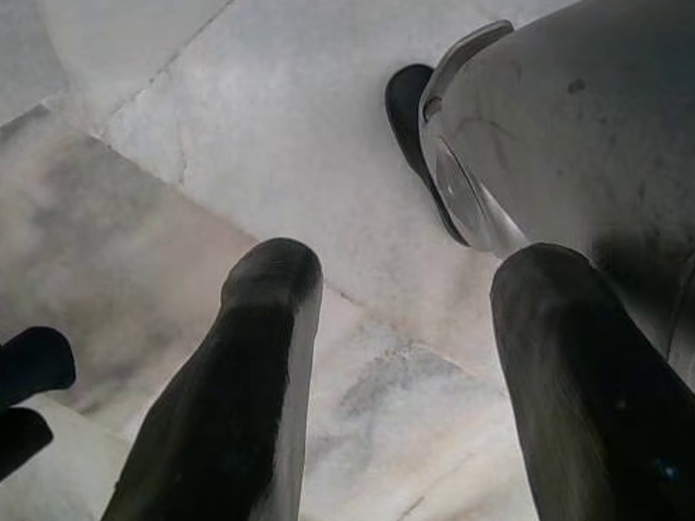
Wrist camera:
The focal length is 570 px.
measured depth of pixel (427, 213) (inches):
23.0
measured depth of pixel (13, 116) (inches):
22.5
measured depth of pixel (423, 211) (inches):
23.0
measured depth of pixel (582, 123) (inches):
4.1
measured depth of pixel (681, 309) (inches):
3.3
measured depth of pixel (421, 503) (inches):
27.2
